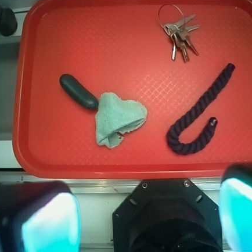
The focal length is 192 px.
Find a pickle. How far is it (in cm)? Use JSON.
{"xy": [77, 89], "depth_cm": 27.5}
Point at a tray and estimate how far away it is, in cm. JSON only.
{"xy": [91, 31], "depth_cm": 30.2}
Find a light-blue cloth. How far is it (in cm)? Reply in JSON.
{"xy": [119, 118], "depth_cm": 25.9}
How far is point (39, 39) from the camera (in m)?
0.299
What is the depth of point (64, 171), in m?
0.269
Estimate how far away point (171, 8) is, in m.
0.308
